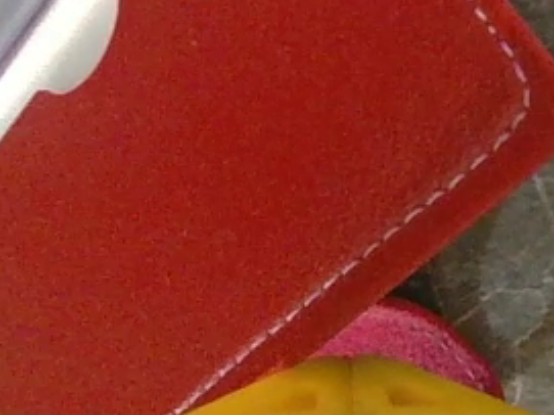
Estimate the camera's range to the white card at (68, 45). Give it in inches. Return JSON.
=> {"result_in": 5.0}
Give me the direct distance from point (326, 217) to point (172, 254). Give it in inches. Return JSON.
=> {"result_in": 1.0}
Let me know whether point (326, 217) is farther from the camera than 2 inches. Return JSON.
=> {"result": true}
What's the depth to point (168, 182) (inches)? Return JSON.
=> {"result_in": 4.3}
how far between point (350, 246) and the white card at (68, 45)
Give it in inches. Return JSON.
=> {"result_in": 2.5}
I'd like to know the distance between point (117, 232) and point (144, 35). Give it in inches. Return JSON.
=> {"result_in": 1.1}
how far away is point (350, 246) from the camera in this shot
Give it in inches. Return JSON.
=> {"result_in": 3.5}
